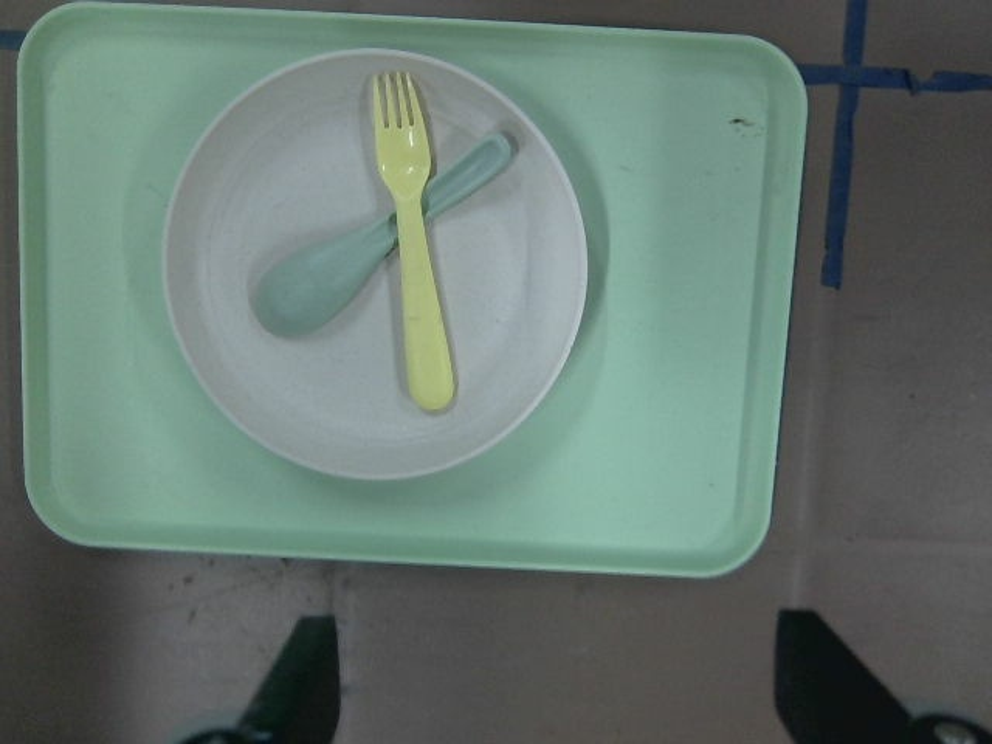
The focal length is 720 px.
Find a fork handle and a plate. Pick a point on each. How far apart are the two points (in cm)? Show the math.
Fork handle: at (425, 340), depth ~ 35.3 cm
Plate: at (281, 177), depth ~ 35.2 cm
Offset across the image ~ 10.7 cm
Depth offset = 35.3 - 35.2 = 0.1 cm
Total distance = sqrt(offset across the image**2 + depth offset**2) = sqrt(10.7**2 + 0.1**2) = 10.7 cm
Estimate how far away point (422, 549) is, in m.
0.373
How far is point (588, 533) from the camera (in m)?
0.375
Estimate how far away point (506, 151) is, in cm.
33.6
